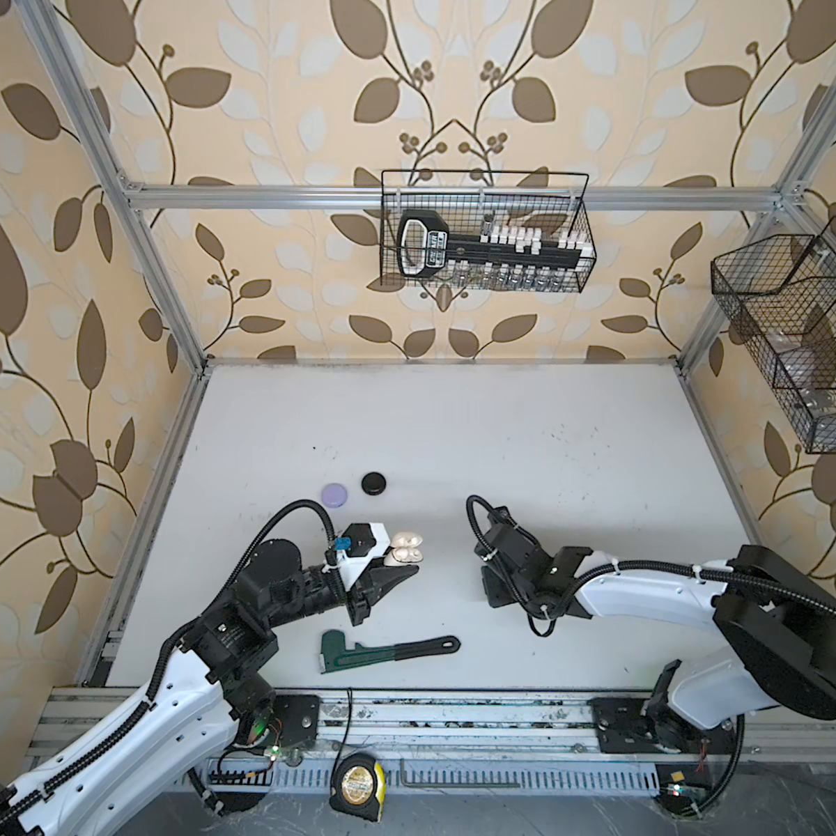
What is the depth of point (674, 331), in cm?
118.7
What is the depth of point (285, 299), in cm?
112.5
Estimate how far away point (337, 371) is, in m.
1.22
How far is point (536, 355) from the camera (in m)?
1.25
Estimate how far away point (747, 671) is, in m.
0.47
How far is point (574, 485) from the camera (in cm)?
102.7
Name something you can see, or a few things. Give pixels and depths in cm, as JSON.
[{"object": "purple earbud case", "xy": [334, 495], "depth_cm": 99.1}, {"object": "black round earbud case", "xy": [373, 483], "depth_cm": 100.3}, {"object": "side wire basket", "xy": [826, 328], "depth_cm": 81.2}, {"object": "green pipe wrench", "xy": [334, 655], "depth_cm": 80.1}]
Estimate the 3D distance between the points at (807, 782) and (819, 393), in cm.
53.7
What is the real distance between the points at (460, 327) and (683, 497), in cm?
58.5
